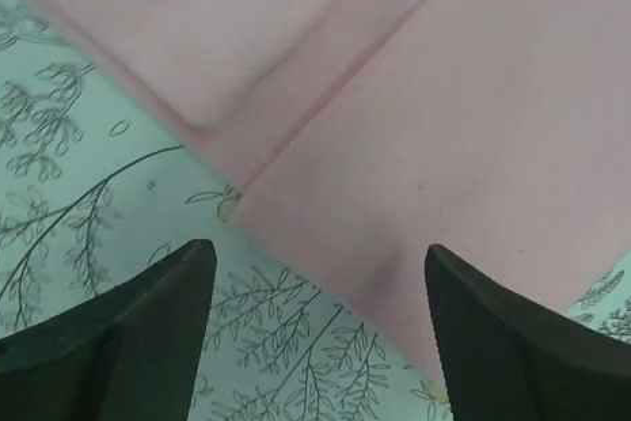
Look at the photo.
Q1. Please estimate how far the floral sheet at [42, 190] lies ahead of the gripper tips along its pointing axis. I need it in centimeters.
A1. ~2.3 cm

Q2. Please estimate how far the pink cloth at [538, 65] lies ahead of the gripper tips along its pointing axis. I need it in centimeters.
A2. ~4.9 cm

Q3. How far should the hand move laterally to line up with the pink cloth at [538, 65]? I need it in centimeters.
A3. right 6.6 cm

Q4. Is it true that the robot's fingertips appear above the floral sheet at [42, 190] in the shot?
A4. no

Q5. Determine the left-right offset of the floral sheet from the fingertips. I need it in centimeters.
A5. left 8.6 cm

